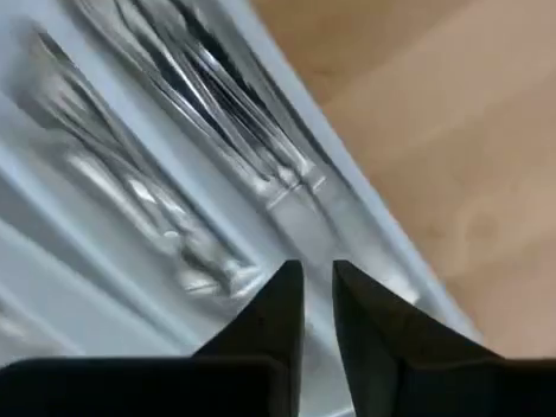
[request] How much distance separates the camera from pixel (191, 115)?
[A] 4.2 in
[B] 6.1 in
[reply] B
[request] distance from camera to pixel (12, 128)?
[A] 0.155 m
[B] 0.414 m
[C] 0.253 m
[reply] A
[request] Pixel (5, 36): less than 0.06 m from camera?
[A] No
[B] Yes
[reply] A
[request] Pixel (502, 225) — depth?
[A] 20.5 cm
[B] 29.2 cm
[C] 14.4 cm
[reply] A
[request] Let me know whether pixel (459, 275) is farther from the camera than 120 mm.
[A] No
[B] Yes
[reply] B
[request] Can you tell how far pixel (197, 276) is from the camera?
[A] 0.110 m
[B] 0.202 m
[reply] B
